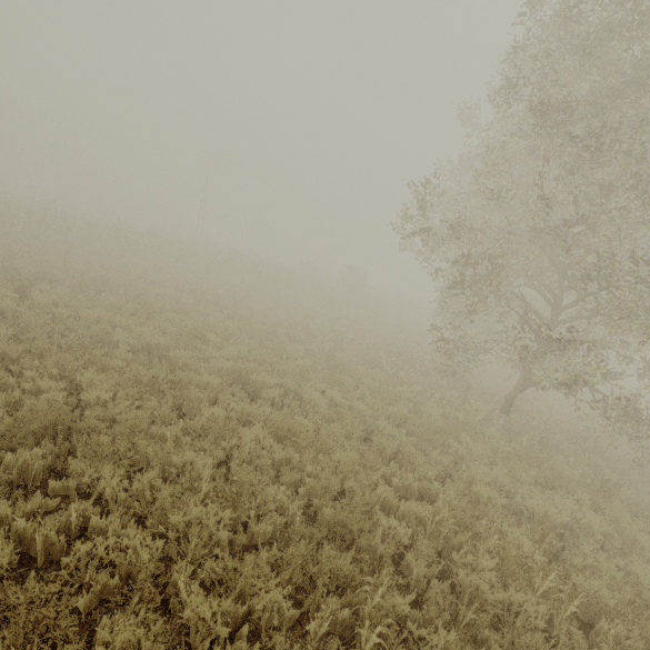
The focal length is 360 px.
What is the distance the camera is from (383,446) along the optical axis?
24.5 ft

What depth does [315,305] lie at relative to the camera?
78.5 feet

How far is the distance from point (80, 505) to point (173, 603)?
1654 millimetres

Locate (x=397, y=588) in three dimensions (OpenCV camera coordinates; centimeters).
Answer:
(92, 337, 442)

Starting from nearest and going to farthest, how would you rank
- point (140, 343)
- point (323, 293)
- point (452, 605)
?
point (452, 605) → point (140, 343) → point (323, 293)

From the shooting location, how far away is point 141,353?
27.4 ft

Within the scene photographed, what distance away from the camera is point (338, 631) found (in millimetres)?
3655

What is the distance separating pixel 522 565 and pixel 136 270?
64.3 ft

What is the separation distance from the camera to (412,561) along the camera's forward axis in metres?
4.64

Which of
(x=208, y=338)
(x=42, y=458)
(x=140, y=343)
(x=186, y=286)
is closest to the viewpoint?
(x=42, y=458)

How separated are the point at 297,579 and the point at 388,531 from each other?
1.82 metres

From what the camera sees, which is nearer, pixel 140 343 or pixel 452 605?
pixel 452 605

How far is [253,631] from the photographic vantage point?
11.4 feet

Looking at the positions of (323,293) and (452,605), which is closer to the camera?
(452,605)

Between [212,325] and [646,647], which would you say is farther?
[212,325]

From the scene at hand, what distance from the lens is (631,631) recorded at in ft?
14.1

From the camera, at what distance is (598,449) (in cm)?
999

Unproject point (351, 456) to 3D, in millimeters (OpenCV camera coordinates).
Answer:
(449, 2213, 5888)

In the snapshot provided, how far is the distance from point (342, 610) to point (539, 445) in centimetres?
764

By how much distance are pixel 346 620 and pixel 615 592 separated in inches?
151

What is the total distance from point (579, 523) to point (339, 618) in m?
5.81

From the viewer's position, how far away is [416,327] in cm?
2623

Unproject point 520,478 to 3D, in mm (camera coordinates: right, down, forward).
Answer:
(4316, 3402, 7689)
